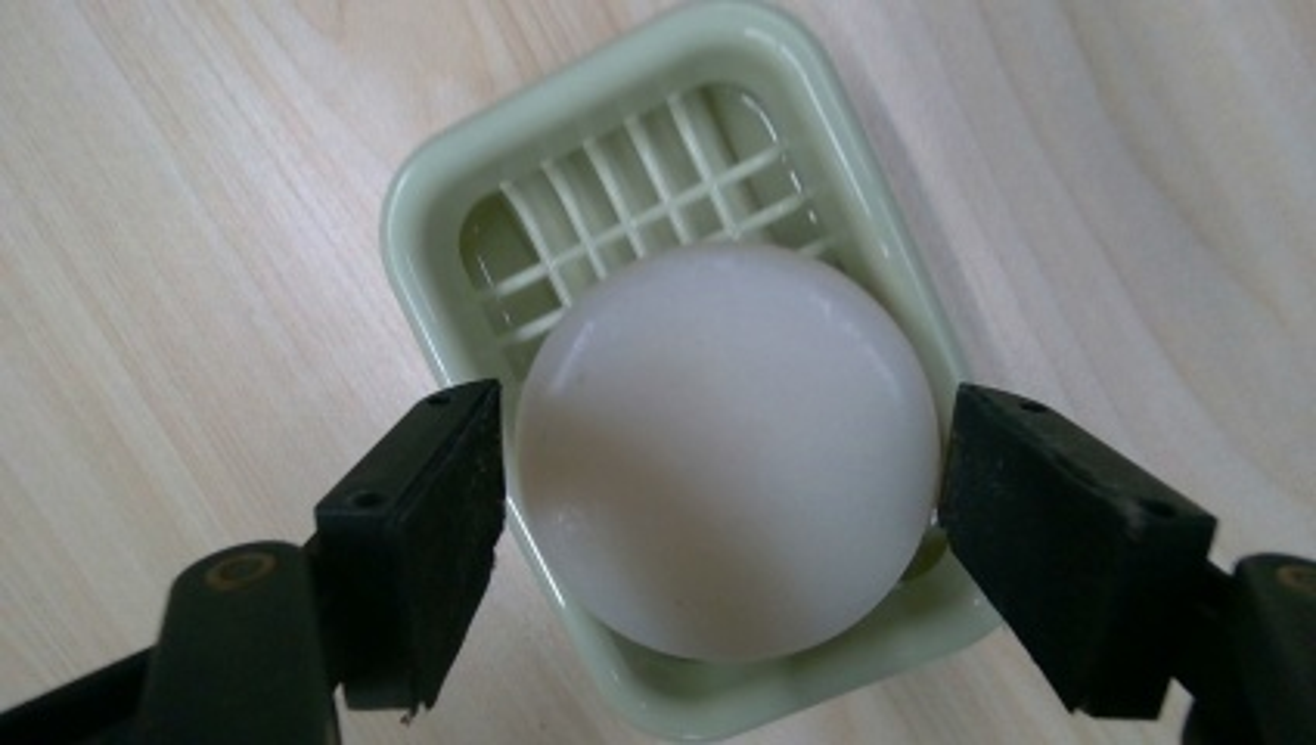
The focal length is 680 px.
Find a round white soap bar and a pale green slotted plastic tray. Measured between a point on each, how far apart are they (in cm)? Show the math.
Round white soap bar: pixel (727, 445), depth ≈ 7.6 cm
Pale green slotted plastic tray: pixel (684, 144), depth ≈ 12.3 cm
Gap across the image ≈ 5.0 cm
Depth gap = 12.3 - 7.6 = 4.7 cm
Straight-line distance = √(gap across the image² + depth gap²) = √(5.0² + 4.7²) = 6.9 cm
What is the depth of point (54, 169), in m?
0.155
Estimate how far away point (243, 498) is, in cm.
16.3
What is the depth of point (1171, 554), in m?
0.064
